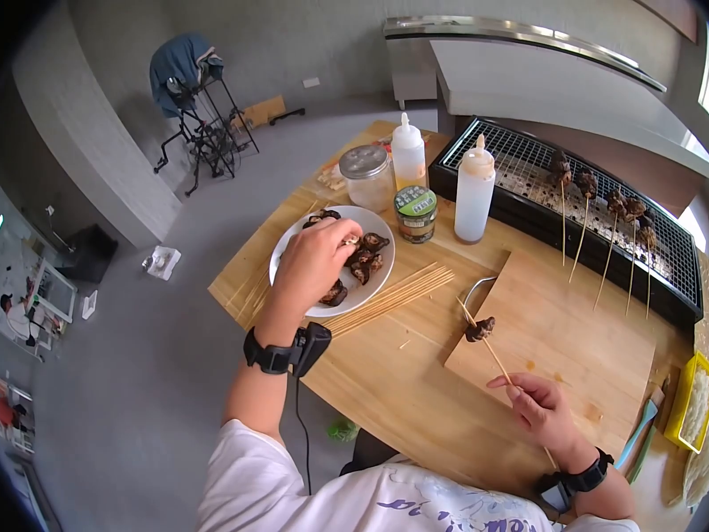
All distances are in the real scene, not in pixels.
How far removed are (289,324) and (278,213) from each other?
34.6cm

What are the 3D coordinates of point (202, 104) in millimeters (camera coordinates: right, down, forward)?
(-1358, -1419, 1812)

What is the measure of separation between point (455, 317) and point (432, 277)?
2.79 inches

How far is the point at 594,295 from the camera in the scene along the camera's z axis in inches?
11.35

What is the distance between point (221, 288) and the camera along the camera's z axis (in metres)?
0.469

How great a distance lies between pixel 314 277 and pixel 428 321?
7.15 inches

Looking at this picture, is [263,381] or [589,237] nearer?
[263,381]

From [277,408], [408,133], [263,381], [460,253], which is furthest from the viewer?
[460,253]

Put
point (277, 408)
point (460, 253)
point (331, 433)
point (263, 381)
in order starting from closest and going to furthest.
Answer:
1. point (263, 381)
2. point (277, 408)
3. point (460, 253)
4. point (331, 433)

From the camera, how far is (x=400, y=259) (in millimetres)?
417

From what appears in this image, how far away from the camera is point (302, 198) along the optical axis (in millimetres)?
547

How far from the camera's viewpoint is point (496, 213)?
0.435 metres

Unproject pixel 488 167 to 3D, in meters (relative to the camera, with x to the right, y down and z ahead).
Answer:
(0.159, -0.120, 0.284)

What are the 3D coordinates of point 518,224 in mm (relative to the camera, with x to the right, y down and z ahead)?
(279, -73, 402)

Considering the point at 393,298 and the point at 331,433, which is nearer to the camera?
the point at 393,298

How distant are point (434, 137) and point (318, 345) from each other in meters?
0.539

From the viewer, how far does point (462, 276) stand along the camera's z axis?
1.247 feet

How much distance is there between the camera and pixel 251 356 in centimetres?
24.8

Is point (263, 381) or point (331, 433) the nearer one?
point (263, 381)

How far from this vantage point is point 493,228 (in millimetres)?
419

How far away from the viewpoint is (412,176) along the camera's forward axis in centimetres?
39.3

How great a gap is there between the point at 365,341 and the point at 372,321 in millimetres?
31

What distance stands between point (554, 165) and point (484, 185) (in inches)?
7.42
